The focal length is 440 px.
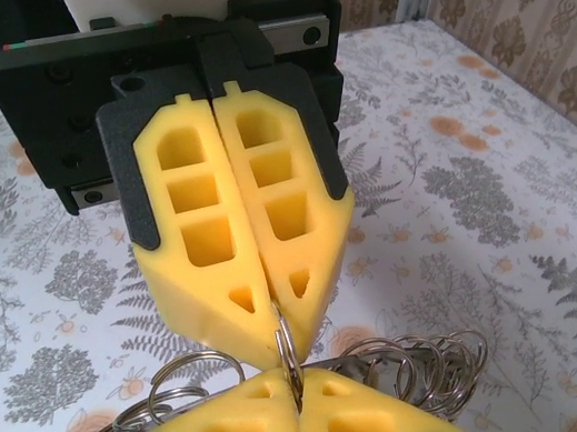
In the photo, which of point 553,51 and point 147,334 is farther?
point 553,51

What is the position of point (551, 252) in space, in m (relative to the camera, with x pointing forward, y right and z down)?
(0.399, 0.246, 0.034)

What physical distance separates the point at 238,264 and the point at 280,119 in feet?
0.126

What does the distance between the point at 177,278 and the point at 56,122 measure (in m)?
0.063

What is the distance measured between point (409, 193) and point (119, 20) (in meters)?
0.371

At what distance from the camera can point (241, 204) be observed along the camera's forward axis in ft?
0.322

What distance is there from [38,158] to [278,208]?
75mm

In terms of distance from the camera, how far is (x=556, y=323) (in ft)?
1.144

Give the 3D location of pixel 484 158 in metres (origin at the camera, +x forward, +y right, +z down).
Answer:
(0.493, 0.223, -0.066)

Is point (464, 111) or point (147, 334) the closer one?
point (147, 334)

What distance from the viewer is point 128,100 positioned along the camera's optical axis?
107mm

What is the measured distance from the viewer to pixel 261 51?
0.384ft

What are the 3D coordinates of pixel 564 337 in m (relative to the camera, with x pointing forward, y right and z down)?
(0.340, 0.221, 0.097)

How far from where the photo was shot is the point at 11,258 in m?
0.391

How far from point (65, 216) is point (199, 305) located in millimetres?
391

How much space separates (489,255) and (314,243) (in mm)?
349

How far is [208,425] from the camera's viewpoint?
0.069 metres

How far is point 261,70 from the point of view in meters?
0.114

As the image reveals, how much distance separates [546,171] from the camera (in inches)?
18.84

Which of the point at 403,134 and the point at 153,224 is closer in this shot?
the point at 153,224

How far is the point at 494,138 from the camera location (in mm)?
520

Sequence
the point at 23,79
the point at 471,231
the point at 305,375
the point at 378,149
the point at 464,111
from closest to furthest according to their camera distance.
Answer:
the point at 305,375
the point at 23,79
the point at 471,231
the point at 378,149
the point at 464,111

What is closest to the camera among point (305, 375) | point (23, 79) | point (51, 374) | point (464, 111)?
point (305, 375)
